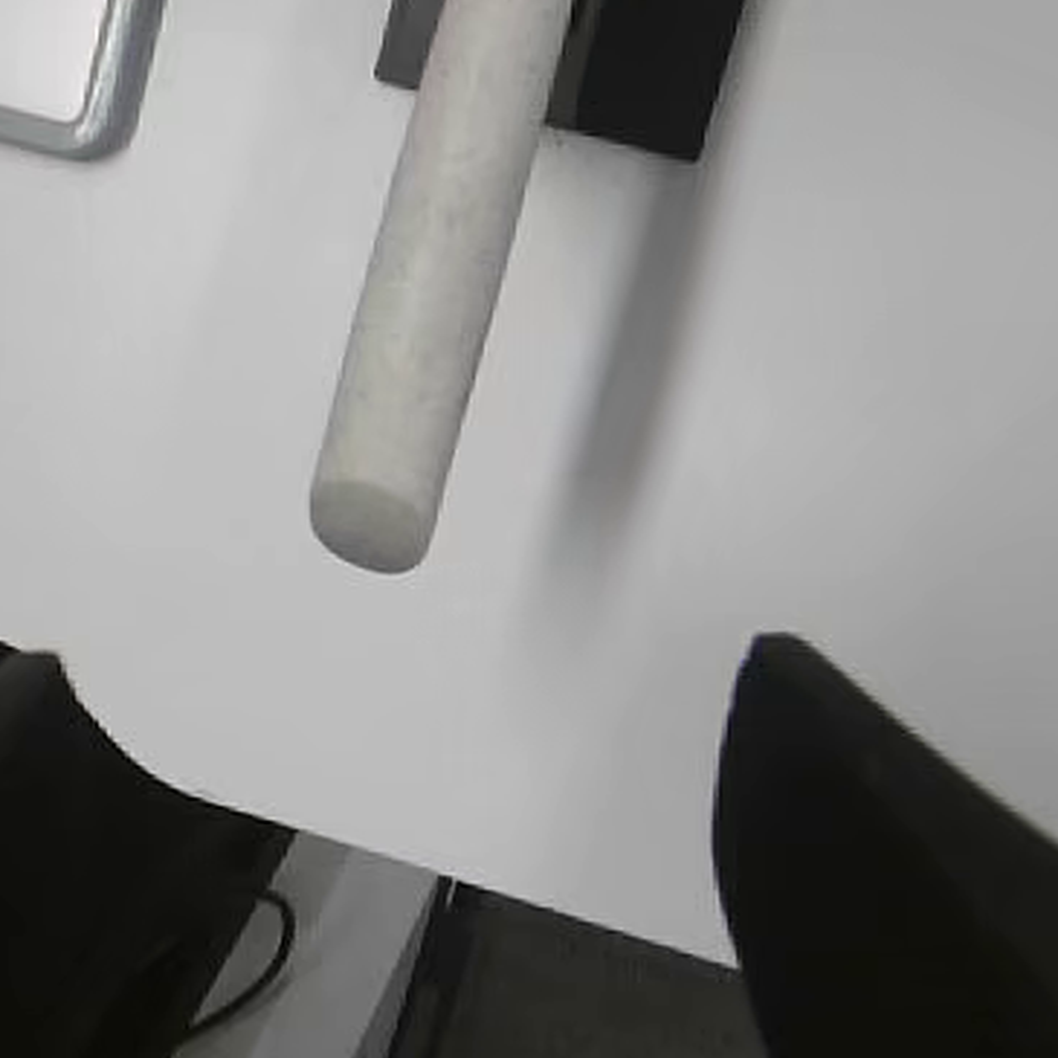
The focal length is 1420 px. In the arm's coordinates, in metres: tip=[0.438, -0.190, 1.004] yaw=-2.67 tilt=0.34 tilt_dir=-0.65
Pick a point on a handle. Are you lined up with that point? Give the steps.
Handle: pixel (468, 149)
Spot straight below the gripper: (527, 457)
Error right in the picture: about -0.001 m
Error up in the picture: about 0.059 m
Picture right, in the arm's axes = (cos(yaw), sin(yaw)) = (cos(-2.67), sin(-2.67)) = (-0.891, -0.454)
Picture up, in the arm's axes = (-sin(yaw), cos(yaw)) = (0.454, -0.891)
Move = error right * picture right + error up * picture up = -0.001 * (-0.891, -0.454) + 0.059 * (0.454, -0.891) = (0.028, -0.052) m
New position = tip + move = (0.438, -0.190) + (0.028, -0.052) = (0.466, -0.242) m
Length of the move = sqrt(0.028^2 + (-0.052)^2) = 0.059 m
Lined up (within 0.02 m)? 0.059 >= 0.02, so no
